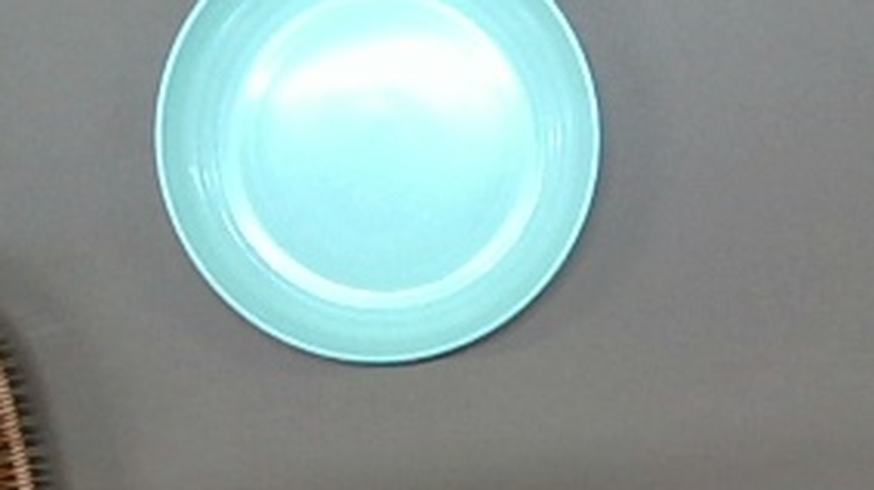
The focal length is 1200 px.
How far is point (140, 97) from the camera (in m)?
0.55
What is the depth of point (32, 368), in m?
0.56
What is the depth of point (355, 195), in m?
0.55
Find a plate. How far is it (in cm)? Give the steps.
Pixel: (376, 127)
Edge pixels: (167, 208), (585, 68)
Apparent size = √((585 − 167)² + (208 − 68)²) = 441 px
Actual size ≈ 19.7 cm
Distance from the camera = focal length × actual size ÷ apparent size = 1200 × 19.7 ÷ 441 = 53.6 cm
